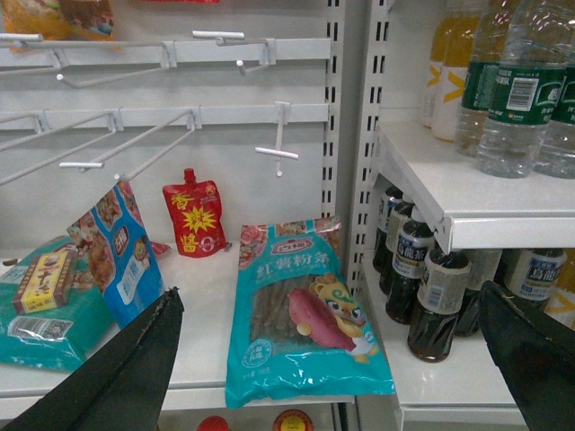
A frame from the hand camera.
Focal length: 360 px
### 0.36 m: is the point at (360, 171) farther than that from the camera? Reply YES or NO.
YES

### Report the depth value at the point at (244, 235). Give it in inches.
28.5 in

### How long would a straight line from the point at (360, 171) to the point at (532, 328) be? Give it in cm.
63.7 cm

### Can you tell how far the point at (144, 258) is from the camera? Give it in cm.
49.6 cm

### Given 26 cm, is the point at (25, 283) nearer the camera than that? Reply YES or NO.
NO

